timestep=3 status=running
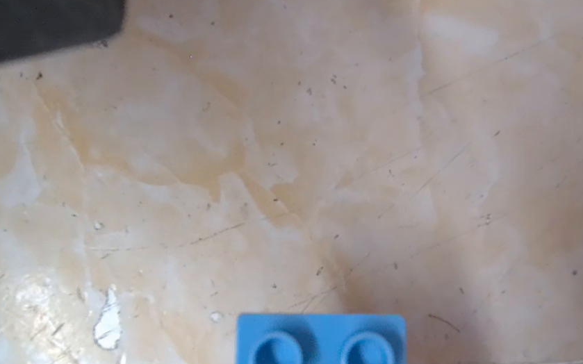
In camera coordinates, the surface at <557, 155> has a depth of 0.150 meters.
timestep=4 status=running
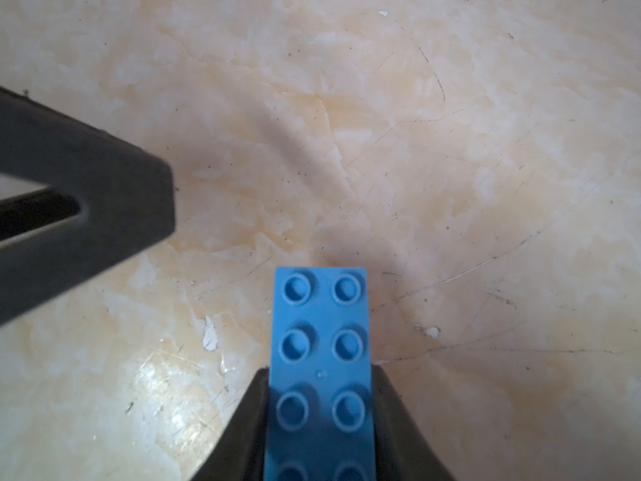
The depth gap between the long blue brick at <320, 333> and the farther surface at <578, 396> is 0.056 meters.
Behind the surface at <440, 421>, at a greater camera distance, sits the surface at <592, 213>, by 0.034 meters.
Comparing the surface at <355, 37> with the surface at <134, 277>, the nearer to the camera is the surface at <134, 277>.
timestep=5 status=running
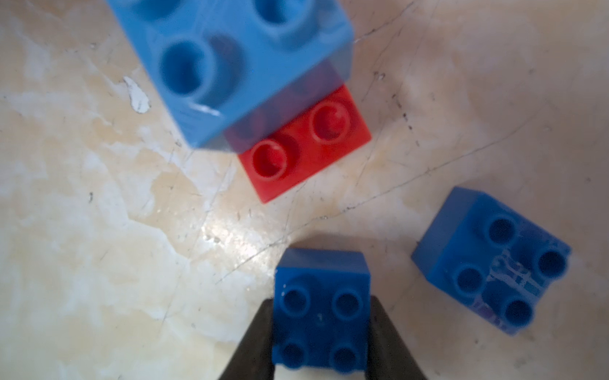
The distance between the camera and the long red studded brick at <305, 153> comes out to 0.068 meters.
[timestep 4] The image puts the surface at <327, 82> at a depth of 0.189 meters.
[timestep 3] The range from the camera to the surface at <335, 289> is 0.142 meters.
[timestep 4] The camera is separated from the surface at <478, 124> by 0.183 meters.
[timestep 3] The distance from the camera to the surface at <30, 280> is 0.146 meters.
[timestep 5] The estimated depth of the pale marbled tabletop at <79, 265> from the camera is 0.117 meters.
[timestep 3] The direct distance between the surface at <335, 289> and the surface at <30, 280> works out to 0.095 meters.
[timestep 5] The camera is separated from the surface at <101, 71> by 0.109 meters.
